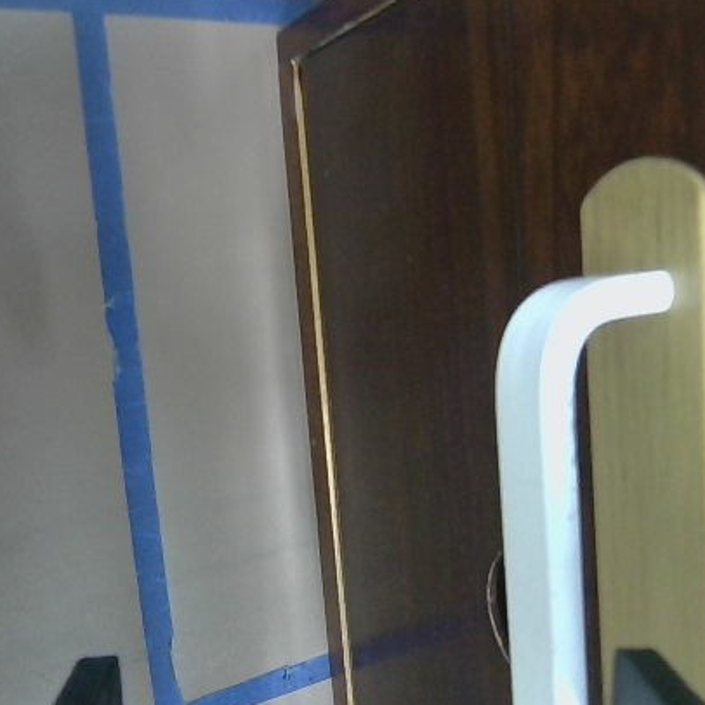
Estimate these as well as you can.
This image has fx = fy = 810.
### The brass plate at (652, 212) sits on which side of the fingers, left or right?
Right

### Guess how far the brass plate is from the lens.
14.8 cm

